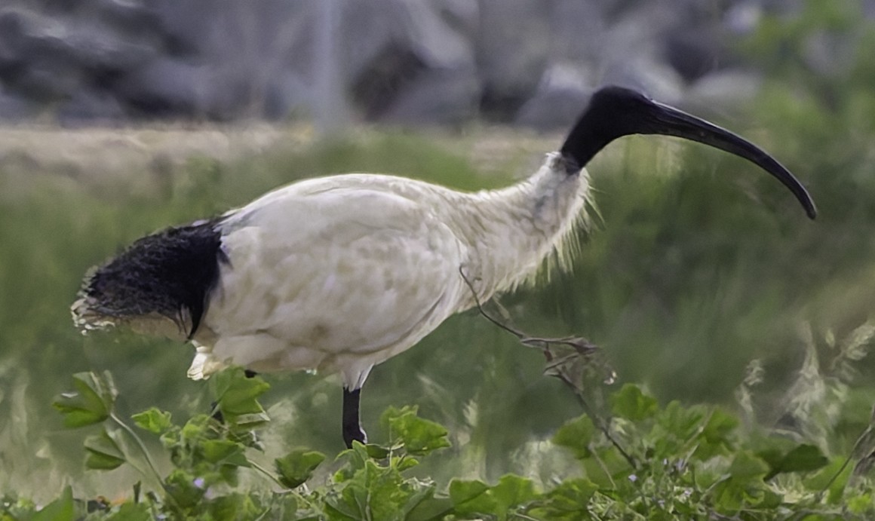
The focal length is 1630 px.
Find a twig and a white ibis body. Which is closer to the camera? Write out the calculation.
Twig: at (555, 362), depth ≈ 119.8 cm
White ibis body: at (366, 255), depth ≈ 141.9 cm
Compare the depths: 119.8 < 141.9
Answer: twig
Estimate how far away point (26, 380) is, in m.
1.447
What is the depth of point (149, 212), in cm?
144.7
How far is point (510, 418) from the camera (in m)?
1.495
